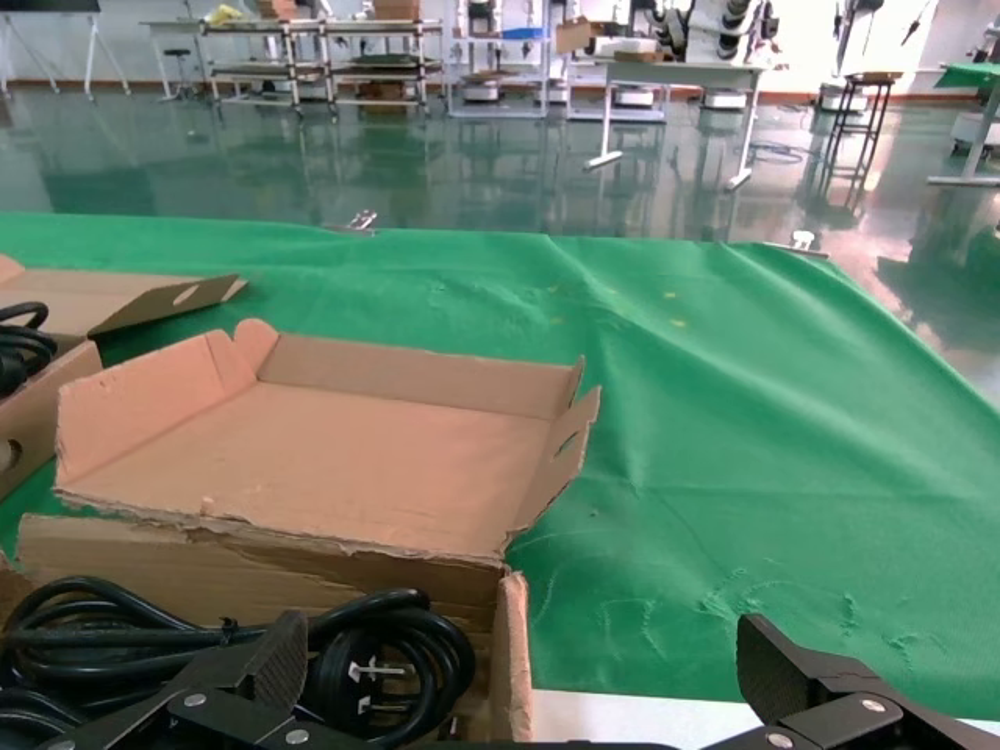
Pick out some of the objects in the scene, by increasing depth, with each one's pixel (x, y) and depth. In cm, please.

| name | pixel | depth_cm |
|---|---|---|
| coiled black power cable | [77, 649] | 24.5 |
| open cardboard box | [258, 474] | 32.9 |
| coiled black power cable | [25, 350] | 34.8 |
| green tablecloth | [767, 438] | 39.2 |
| open cardboard box | [82, 305] | 55.4 |
| grey folding table | [708, 75] | 273.3 |
| open cardboard box | [577, 33] | 311.0 |
| metal shelf rack | [414, 72] | 436.6 |
| metal shelf rack | [460, 46] | 444.1 |
| grey folding table | [175, 27] | 446.6 |
| metal shelf rack | [578, 74] | 448.1 |
| metal shelf rack | [285, 64] | 454.3 |

